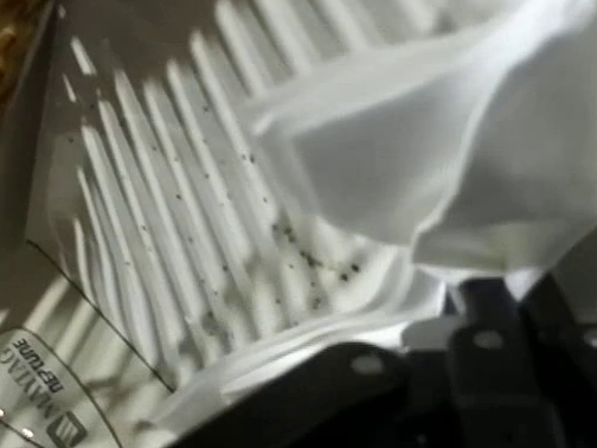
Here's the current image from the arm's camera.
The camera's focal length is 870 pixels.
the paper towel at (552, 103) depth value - 5.0 inches.
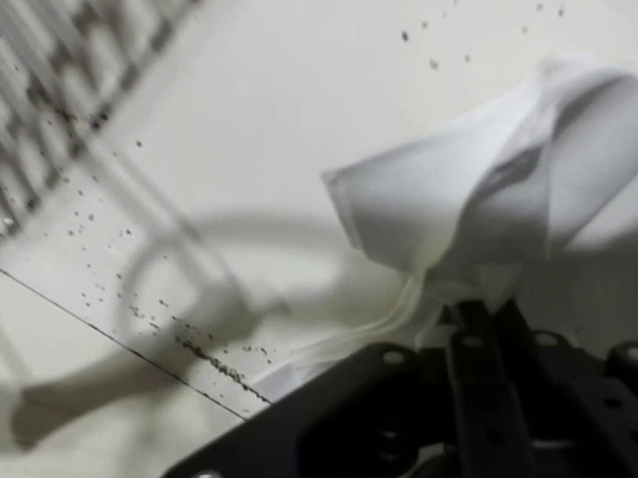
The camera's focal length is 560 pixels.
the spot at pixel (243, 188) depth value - 7.5 inches.
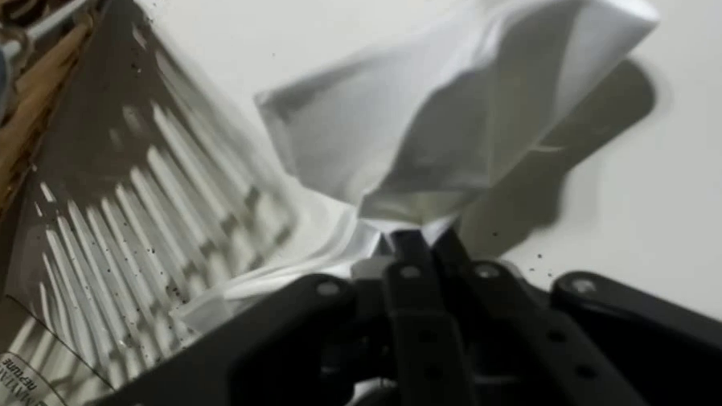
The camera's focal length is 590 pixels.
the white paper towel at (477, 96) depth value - 5.4 inches.
